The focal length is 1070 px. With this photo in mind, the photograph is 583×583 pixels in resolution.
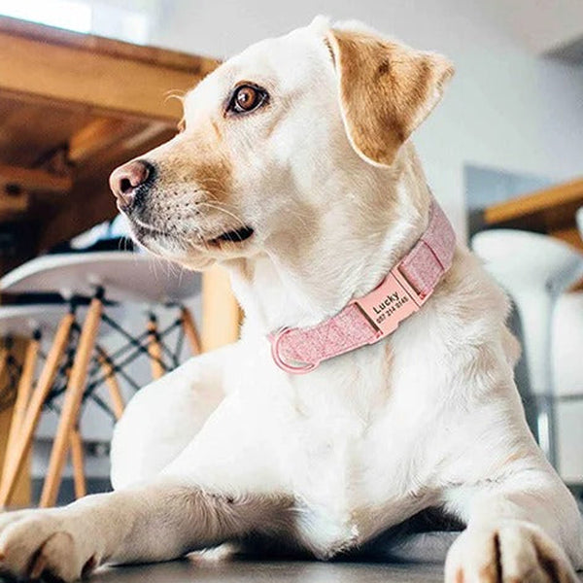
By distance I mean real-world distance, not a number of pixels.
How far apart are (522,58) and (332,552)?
4.61 metres

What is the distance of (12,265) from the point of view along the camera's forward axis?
11.6ft

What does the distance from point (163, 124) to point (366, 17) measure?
3048 mm

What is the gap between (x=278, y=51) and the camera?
1.15 m

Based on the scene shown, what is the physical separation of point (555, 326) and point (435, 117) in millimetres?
1837

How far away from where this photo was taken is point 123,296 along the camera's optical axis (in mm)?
2445

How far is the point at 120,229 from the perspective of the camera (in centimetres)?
293

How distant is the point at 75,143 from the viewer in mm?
2535

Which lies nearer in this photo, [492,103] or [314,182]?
[314,182]

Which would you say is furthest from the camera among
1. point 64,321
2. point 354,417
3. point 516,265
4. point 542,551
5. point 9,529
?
point 516,265

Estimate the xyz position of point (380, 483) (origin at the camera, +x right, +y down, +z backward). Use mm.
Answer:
(82, 177, -987)

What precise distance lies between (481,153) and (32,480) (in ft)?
8.50

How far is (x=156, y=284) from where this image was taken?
235 centimetres

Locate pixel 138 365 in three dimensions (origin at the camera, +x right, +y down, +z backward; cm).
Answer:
(-58, 28, -405)

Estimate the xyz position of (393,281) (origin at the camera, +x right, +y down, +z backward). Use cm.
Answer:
(10, -1, -104)

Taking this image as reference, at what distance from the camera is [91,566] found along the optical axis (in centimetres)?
91

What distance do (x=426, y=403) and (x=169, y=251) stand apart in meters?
0.30

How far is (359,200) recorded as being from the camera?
3.54ft

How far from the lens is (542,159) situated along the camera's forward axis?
525 cm

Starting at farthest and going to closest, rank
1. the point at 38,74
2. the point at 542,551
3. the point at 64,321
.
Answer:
1. the point at 64,321
2. the point at 38,74
3. the point at 542,551

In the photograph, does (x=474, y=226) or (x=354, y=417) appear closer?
(x=354, y=417)

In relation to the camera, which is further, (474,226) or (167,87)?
(474,226)

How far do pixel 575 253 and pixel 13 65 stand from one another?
6.38 ft
